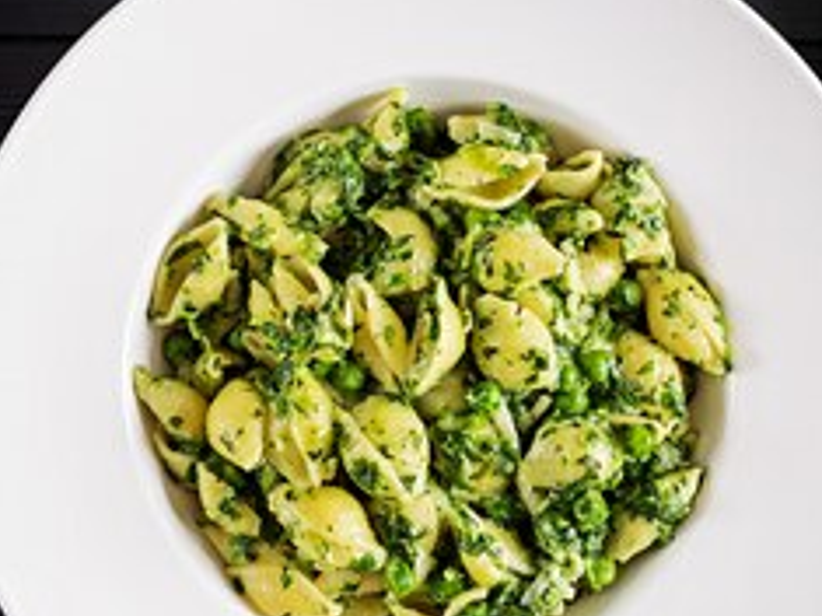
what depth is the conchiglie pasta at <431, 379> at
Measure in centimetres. 89.7
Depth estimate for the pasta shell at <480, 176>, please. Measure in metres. 0.895
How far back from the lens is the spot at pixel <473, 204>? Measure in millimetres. 897
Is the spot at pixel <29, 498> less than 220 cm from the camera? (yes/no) yes
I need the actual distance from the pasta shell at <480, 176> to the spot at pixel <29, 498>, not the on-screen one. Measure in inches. 5.9
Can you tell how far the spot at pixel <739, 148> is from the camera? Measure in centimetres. 89.4
